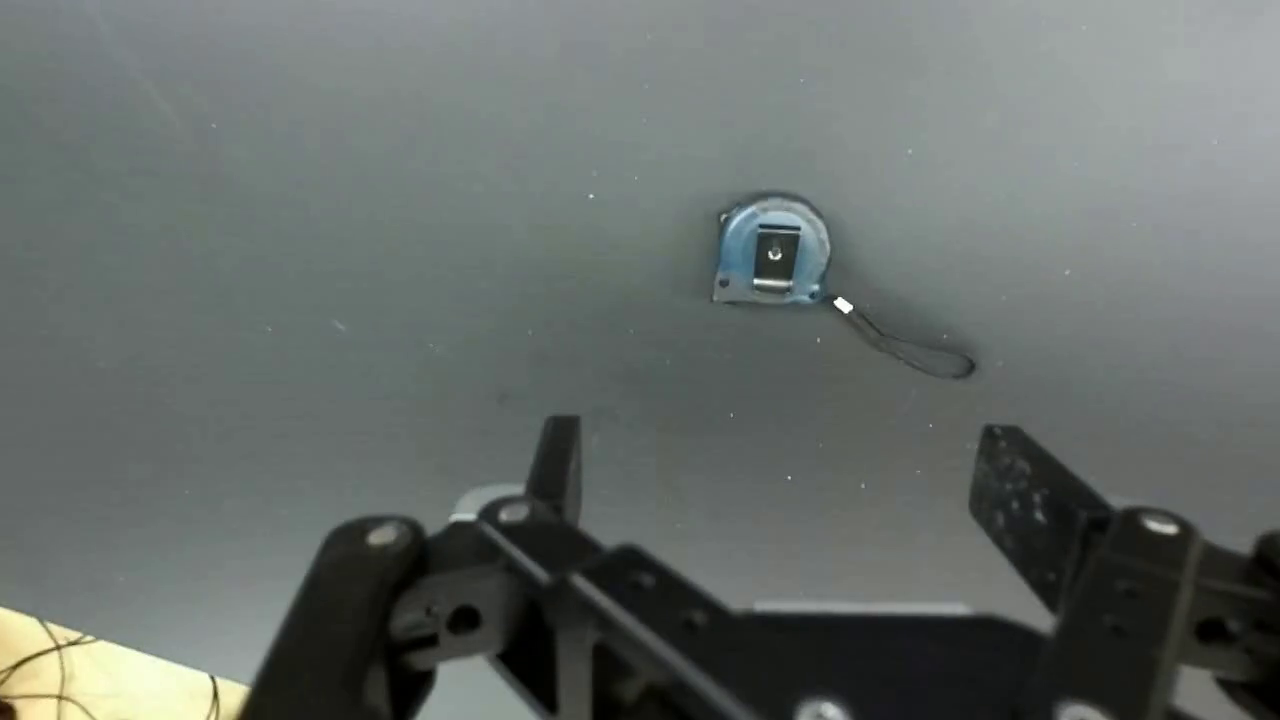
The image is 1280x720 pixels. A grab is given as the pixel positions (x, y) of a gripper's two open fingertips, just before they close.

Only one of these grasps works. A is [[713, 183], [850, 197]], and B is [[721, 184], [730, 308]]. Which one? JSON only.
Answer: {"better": "B", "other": "slips"}

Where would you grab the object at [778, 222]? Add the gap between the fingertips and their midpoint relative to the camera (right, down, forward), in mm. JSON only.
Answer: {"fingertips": [[701, 244], [846, 244]], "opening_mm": 80, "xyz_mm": [72, -67, 413]}

